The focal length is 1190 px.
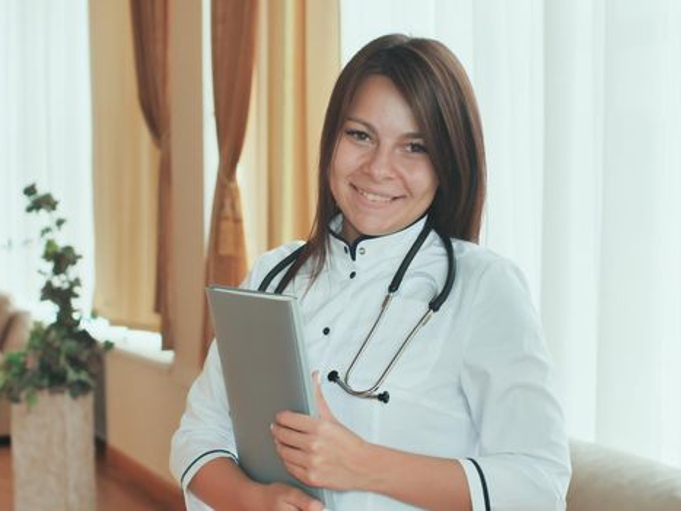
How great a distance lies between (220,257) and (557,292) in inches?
72.4

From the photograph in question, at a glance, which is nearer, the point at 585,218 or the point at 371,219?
the point at 371,219

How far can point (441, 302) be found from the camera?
5.12 ft

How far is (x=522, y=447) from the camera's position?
145 centimetres

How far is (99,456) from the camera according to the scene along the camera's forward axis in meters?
6.23

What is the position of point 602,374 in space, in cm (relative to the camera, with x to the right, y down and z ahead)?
(59, 27, 267)

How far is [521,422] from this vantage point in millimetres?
1449

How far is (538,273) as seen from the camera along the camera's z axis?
2986 millimetres

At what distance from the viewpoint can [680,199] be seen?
99.5 inches

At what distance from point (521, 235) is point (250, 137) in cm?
168

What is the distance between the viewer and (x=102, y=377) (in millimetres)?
6345

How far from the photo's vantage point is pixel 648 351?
8.44ft

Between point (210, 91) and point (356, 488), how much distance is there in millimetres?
3481

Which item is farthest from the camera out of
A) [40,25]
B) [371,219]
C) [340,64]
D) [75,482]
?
[40,25]

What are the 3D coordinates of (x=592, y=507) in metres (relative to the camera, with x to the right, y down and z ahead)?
(0.45, 0.45, 2.12)

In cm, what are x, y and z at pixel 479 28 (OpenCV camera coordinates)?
(36, -59, 309)

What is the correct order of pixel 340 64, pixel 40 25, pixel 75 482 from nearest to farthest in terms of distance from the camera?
pixel 340 64 → pixel 75 482 → pixel 40 25

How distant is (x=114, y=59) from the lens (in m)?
5.86

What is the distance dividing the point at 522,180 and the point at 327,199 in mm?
1291

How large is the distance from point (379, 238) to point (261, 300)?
0.94 feet

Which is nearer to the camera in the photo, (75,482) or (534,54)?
(534,54)

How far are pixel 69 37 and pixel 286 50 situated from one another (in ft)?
9.23
